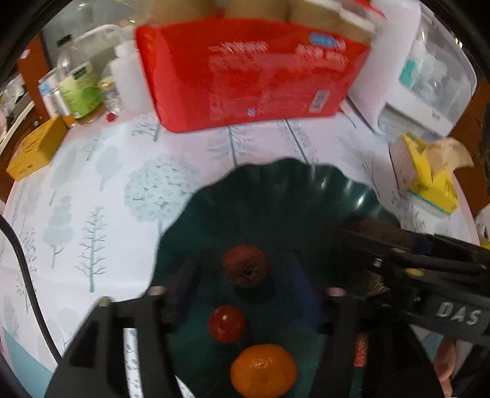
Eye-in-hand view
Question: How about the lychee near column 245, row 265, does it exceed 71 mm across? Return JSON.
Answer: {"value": false}

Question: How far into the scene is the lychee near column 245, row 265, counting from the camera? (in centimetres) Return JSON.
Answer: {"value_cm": 12}

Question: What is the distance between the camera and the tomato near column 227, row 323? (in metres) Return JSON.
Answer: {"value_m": 0.11}

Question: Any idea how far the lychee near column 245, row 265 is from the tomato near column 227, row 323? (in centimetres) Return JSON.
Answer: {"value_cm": 4}

